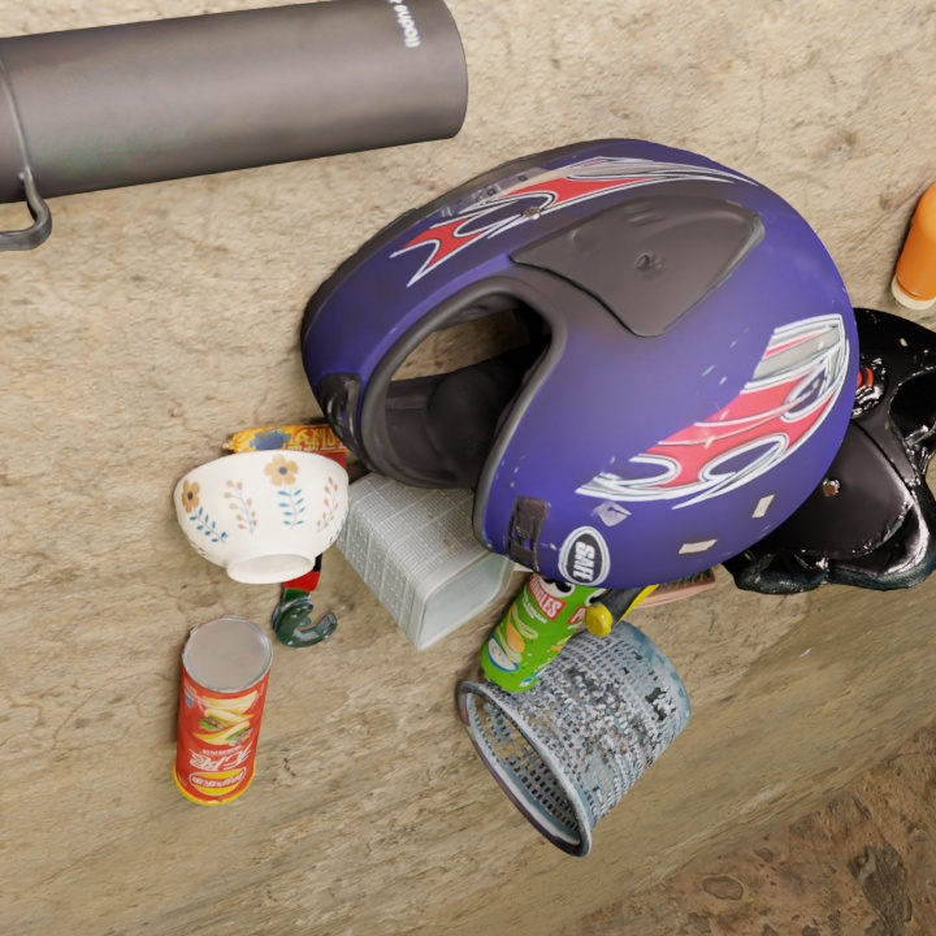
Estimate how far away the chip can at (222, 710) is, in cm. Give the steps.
Edge pixels: (231, 616), (207, 805)
Actual span across the line of sight ≈ 16.0 cm
Apparent span = √((231 - 207)² + (805 - 616)²) = 191 px
Focal length ≈ 1190 px
Distance from the camera = focal length · actual span / apparent span = 1190 · 16.0 / 191 = 99.7 cm
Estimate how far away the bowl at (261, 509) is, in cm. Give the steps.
Edge pixels: (173, 505), (349, 505)
Actual span across the line of sight ≈ 11.6 cm
Apparent span = 349 - 173 = 176 px
Distance from the camera = focal length · actual span / apparent span = 1190 · 11.6 / 176 = 78.4 cm
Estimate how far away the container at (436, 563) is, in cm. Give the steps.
Edge pixels: (369, 475), (478, 615)
Actual span across the line of sight ≈ 13.1 cm
Apparent span = √((478 - 369)² + (615 - 475)²) = 177 px
Distance from the camera = focal length · actual span / apparent span = 1190 · 13.1 / 177 = 88.1 cm
